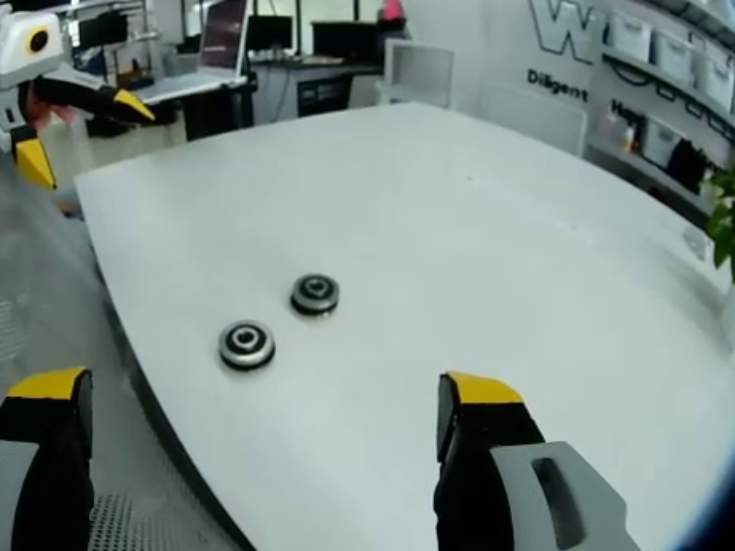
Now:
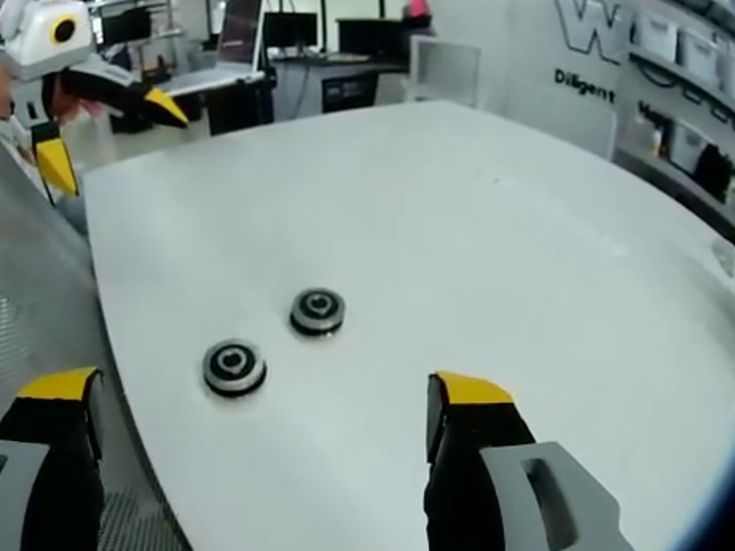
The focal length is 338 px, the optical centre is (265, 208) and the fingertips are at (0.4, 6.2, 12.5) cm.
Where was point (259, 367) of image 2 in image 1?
[269, 343]
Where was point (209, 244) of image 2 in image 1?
[207, 239]
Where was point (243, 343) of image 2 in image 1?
[253, 323]
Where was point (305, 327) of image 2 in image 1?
[305, 307]
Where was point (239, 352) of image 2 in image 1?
[252, 331]
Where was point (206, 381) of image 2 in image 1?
[222, 356]
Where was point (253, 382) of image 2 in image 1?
[264, 357]
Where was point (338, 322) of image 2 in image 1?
[334, 303]
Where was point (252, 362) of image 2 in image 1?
[263, 339]
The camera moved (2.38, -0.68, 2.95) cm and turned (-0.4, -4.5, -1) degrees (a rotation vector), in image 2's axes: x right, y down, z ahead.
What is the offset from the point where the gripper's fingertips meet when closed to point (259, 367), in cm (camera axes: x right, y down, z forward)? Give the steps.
Same point in image 1: (269, 343)
Lens distortion: small
Without the rotation = (269, 343) rotated by (0.4, 4.5, 1) degrees = (293, 341)
Shift in x = 293 - 259 = 34 px
Pixels from centre = 293 - 265 = 28 px
Depth = (focal length × move right - pixels from centre × move ahead) / shift = (338 × 2.38 - 28 × 2.95) / 34 = (804.44 - 82.6) / 34 = 721.84 / 34 = 21.2 cm
Right of the camera ≈ -0.4 cm
Down from the camera ≈ 10.8 cm
Offset = (right, down, depth) - fingertips = (-0.4, 10.8, 21.2) - (0.4, 6.2, 12.5) = (-0.8, 4.6, 8.7) cm
Would the fingertips close on that exact spot? no
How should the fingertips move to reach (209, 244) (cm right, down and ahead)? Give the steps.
Same point in image 1: (207, 239)
Lens distortion: small
Without the rotation = (207, 239) rotated by (0.4, 4.5, 1) degrees = (234, 236)
Shift in x = 234 - 209 = 25 px
Pixels from centre = 234 - 265 = -31 px
Depth = (focal length × move right - pixels from centre × move ahead) / shift = (338 × 2.38 - (-31) × 2.95) / 25 = (804.44 - (-91.45)) / 25 = 895.89 / 25 = 35.8 cm
Right of the camera = (x - centre x) × depth / focal length = (209 - 265) × 35.8 / 338 = -5.9 cm
Down from the camera = (y - centre y) × depth / focal length = (244 - 208) × 35.8 / 338 = 3.8 cm
Offset = (right, down, depth) - fingertips = (-5.9, 3.8, 35.8) - (0.4, 6.2, 12.5) = (-6.3, -2.4, 23.3) cm
Would the fingertips close on that exact spot? no
